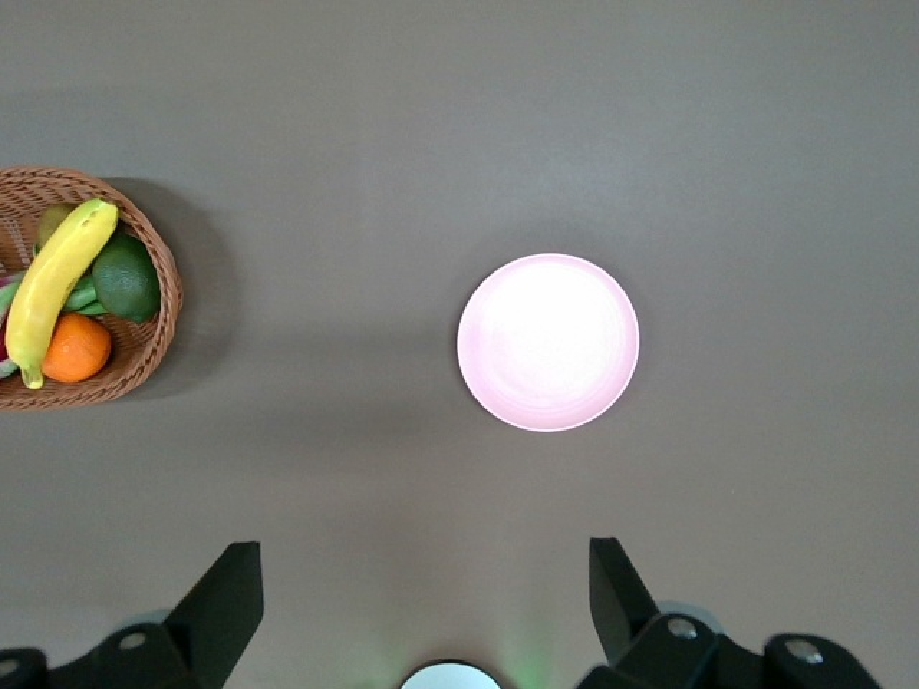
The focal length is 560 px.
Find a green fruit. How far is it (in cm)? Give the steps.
Position in the image: (125, 280)
Edge pixels: (114, 235), (135, 320)
Size in pixels = sqrt((135 - 114)^2 + (320 - 235)^2) = 88 px
Physical size ≈ 8.7 cm
Depth = focal length * physical size / size in pixels = 560 * 8.7 / 88 = 55.4 cm
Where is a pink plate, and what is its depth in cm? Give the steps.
Position in the image: (547, 343)
Edge pixels: (458, 343), (638, 343)
Size in pixels = 638 - 458 = 180 px
Physical size ≈ 19.6 cm
Depth = focal length * physical size / size in pixels = 560 * 19.6 / 180 = 61.0 cm
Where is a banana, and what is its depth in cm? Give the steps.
Position in the image: (49, 280)
Edge pixels: (17, 363), (94, 198)
Size in pixels = sqrt((94 - 17)^2 + (363 - 198)^2) = 182 px
Physical size ≈ 17.5 cm
Depth = focal length * physical size / size in pixels = 560 * 17.5 / 182 = 53.8 cm
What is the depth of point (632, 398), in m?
0.63
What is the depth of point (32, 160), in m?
0.61
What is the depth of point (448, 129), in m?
0.59
